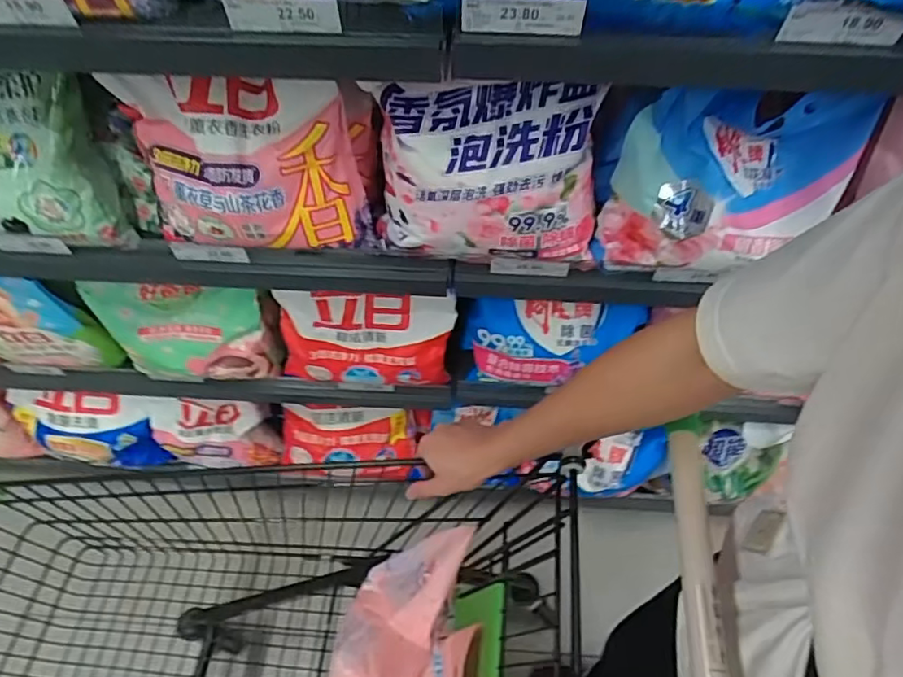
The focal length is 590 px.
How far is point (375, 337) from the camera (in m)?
0.958
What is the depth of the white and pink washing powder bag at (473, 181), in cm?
69.9
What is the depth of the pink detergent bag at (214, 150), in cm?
68.7
